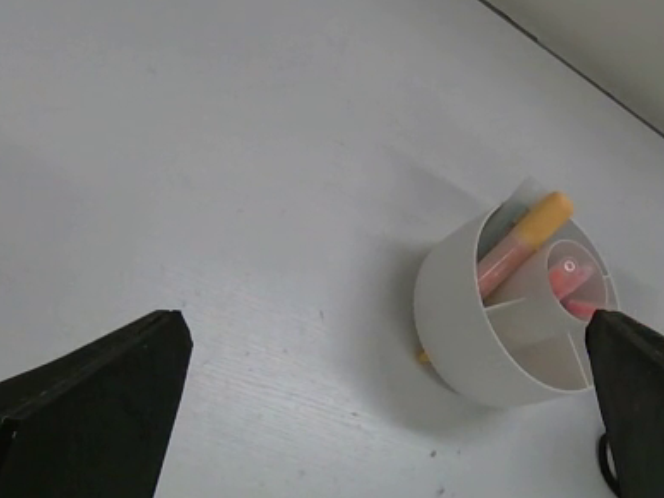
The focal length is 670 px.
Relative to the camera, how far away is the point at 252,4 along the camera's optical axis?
1.794ft

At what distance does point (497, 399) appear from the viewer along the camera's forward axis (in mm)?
471

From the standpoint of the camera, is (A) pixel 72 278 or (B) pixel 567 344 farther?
(B) pixel 567 344

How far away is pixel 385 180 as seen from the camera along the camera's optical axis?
0.553 meters

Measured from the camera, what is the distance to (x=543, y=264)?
442mm

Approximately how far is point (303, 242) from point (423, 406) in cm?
15.0

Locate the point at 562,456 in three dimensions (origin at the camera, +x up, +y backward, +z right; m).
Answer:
(-0.174, -0.542, 0.193)

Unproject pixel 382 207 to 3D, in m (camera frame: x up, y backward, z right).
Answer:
(0.033, -0.541, 0.042)

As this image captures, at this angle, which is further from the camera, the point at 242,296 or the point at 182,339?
the point at 242,296

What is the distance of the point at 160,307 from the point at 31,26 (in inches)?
7.78

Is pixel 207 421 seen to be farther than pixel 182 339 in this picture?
Yes

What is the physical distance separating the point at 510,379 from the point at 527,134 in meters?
0.321

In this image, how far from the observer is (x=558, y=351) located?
18.24 inches

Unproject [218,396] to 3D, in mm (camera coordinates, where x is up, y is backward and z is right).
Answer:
(-91, -424, -69)

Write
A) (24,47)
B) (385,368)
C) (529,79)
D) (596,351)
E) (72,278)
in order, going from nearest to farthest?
(596,351)
(72,278)
(24,47)
(385,368)
(529,79)

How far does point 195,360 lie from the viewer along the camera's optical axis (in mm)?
422

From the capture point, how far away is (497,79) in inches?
26.59

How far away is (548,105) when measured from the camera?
2.322 ft

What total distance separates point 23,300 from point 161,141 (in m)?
0.138

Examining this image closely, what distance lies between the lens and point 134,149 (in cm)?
45.4

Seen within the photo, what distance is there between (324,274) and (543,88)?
37.9 centimetres

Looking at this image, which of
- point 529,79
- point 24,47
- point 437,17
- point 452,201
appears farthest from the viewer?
point 529,79

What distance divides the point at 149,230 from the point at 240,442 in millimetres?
145
